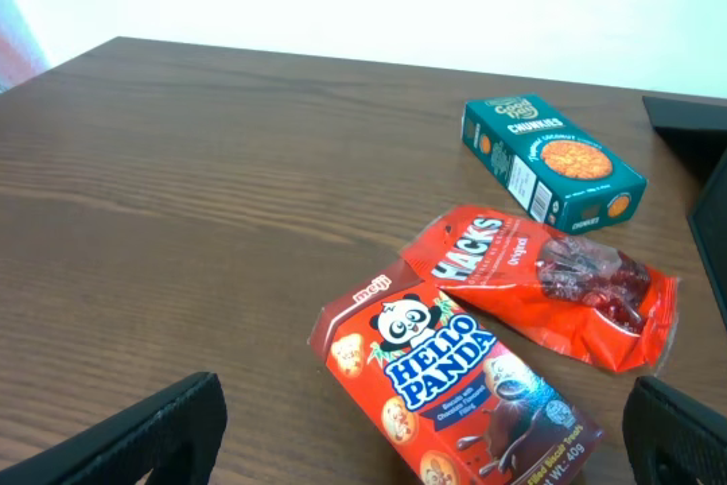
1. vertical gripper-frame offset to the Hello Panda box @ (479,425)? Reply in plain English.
Offset is 8 cm down.
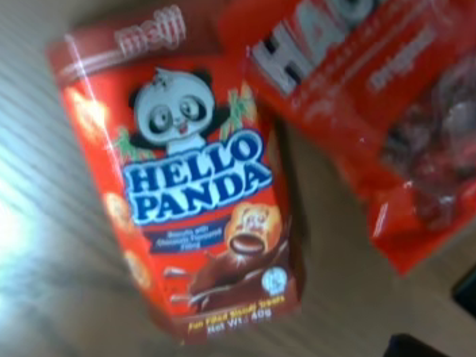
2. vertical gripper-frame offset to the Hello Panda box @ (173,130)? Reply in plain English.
Offset is 2 cm up.
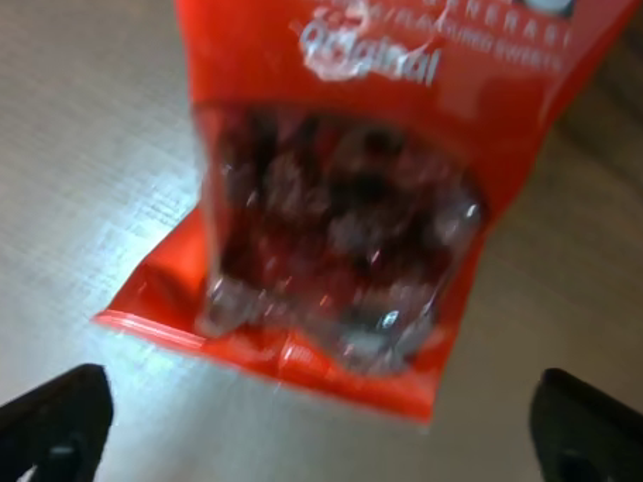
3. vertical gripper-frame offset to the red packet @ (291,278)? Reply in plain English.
Offset is 1 cm up.
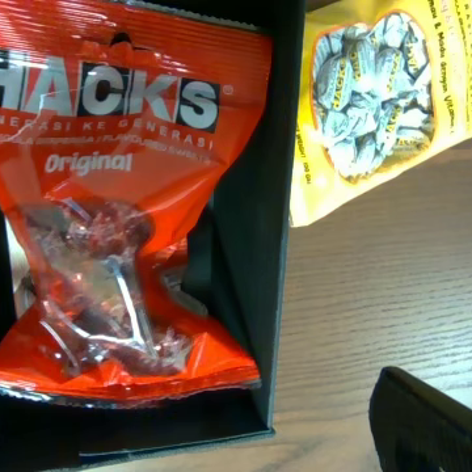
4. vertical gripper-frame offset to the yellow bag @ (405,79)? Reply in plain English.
Offset is 5 cm up.
